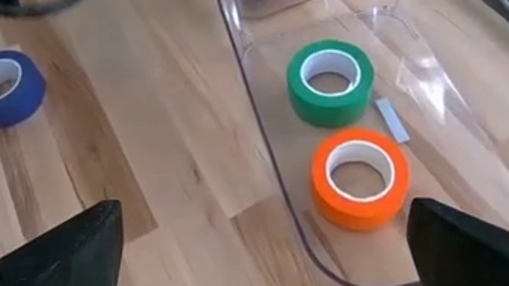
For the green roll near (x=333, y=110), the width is 0.060 metres.
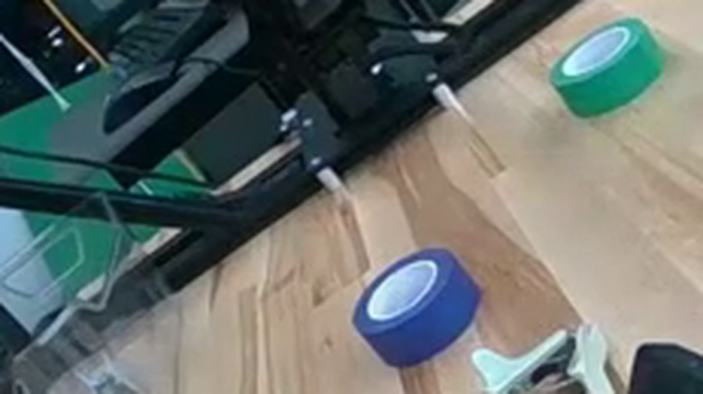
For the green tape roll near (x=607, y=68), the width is 0.057 metres.
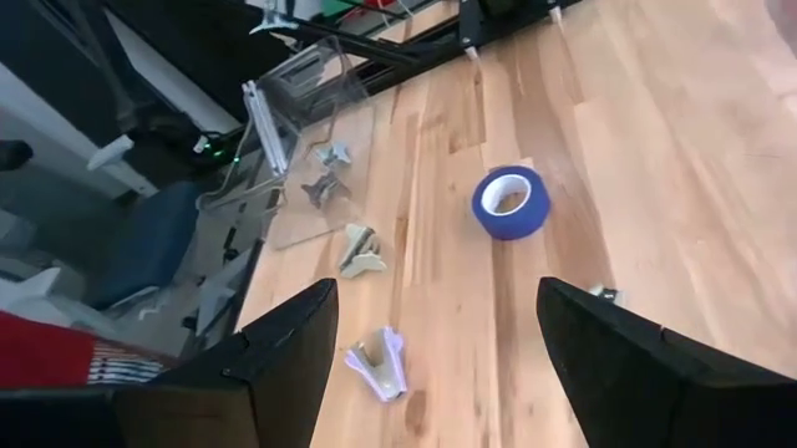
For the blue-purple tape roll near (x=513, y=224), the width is 0.060 metres.
